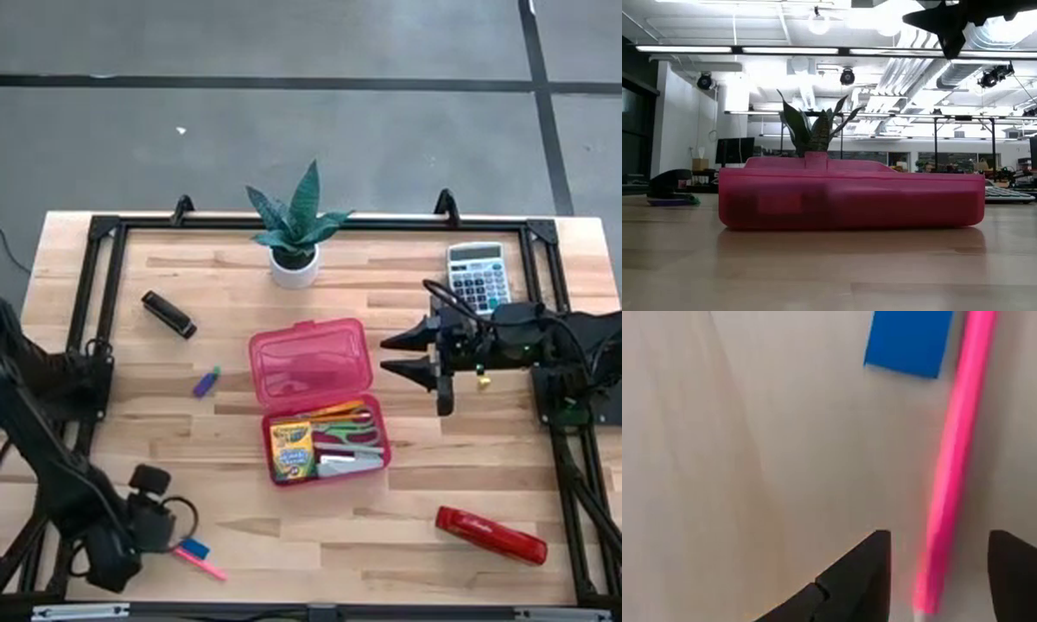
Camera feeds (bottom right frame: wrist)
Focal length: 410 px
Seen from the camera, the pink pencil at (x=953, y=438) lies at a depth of 11.4 cm.
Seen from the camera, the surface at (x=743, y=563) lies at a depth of 12.7 cm.
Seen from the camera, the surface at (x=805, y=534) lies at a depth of 12.5 cm.
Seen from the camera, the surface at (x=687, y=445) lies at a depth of 12.6 cm.
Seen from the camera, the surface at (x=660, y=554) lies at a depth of 12.9 cm.
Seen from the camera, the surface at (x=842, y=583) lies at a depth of 7.3 cm.
